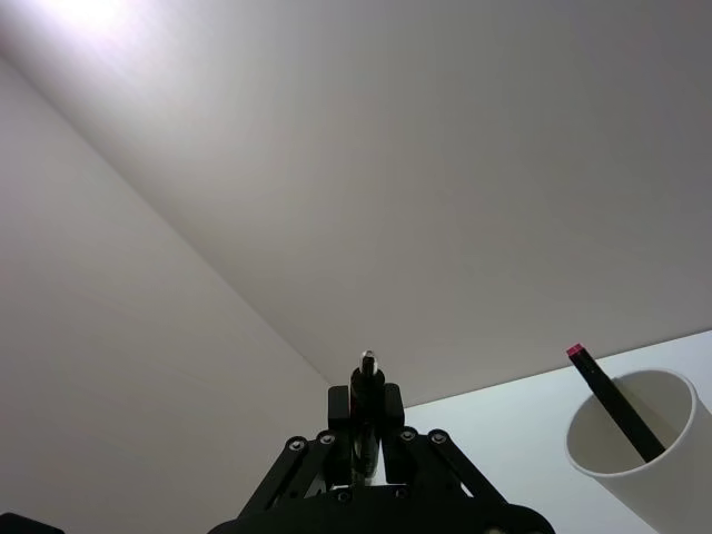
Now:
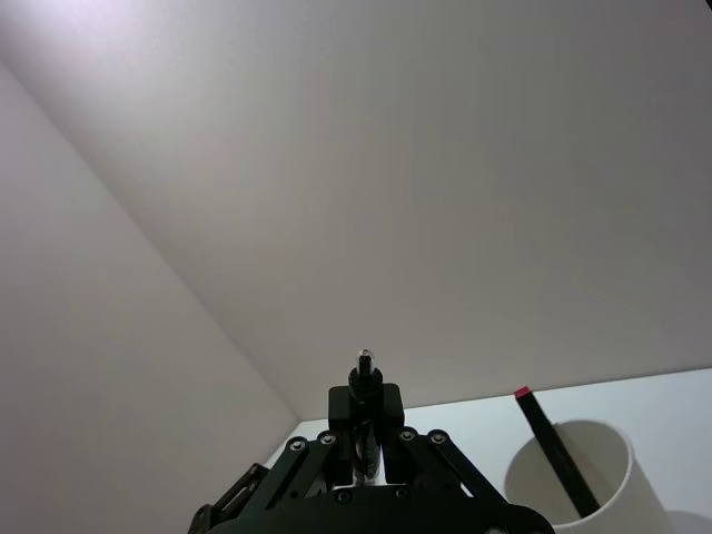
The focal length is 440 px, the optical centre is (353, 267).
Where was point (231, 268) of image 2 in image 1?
[269, 269]
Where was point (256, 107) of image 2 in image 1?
[280, 109]
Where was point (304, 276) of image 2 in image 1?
[339, 270]
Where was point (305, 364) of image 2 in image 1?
[347, 357]
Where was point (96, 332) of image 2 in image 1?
[148, 338]
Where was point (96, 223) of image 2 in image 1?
[140, 235]
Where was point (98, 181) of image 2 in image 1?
[139, 196]
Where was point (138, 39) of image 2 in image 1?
[166, 57]
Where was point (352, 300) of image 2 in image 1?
[387, 290]
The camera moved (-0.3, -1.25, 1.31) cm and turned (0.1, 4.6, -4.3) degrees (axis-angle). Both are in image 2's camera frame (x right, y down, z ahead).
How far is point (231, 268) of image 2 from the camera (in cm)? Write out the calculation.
Same point in image 1: (269, 269)
Lens distortion: small
Corrected for the turn = (269, 269) rotated by (-0.1, -4.6, 4.3) degrees = (232, 262)
Disparity in y = 262 − 268 = -6 px, too small to triangulate
Depth ≈ 86.5 cm
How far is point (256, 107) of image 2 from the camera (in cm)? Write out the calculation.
Same point in image 1: (280, 109)
Lens distortion: small
Corrected for the turn = (280, 109) rotated by (-0.1, -4.6, 4.3) degrees = (256, 101)
Disparity in y = 101 − 107 = -6 px, too small to triangulate
Depth ≈ 57.4 cm
